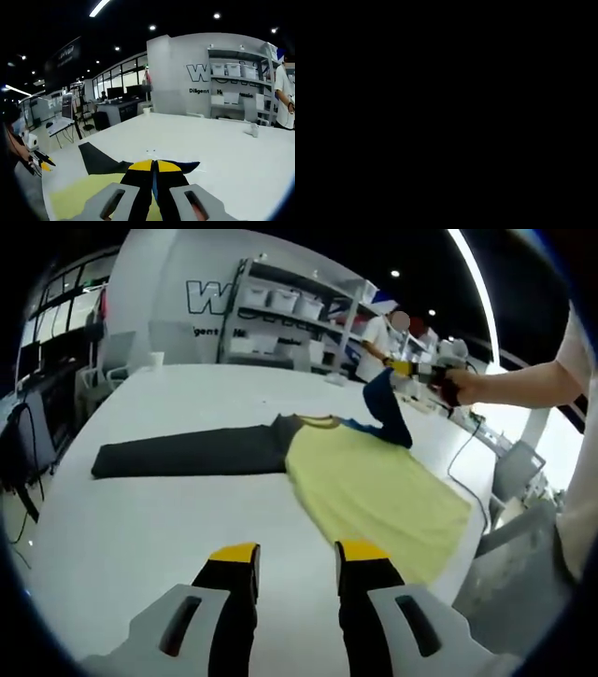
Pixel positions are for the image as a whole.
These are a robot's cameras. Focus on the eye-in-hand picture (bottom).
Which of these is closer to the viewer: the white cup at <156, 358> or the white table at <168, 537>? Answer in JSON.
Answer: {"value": "white table"}
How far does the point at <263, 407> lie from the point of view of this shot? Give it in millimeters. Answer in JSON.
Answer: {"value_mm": 490}
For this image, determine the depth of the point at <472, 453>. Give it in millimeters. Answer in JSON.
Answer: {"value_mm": 774}
